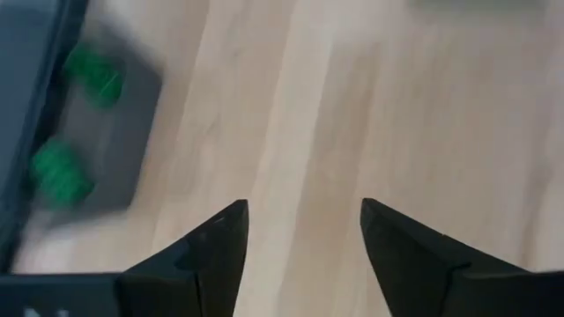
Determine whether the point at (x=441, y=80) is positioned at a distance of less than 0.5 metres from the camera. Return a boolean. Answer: true
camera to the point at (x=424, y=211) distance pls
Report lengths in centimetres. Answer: 24.5 centimetres
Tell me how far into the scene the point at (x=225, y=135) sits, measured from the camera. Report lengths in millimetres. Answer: 287 millimetres
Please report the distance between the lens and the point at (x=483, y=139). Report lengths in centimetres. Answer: 24.2 centimetres
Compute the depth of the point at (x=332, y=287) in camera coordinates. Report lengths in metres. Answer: 0.253 metres
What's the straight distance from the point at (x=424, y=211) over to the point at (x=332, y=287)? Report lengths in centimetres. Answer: 10.4 centimetres
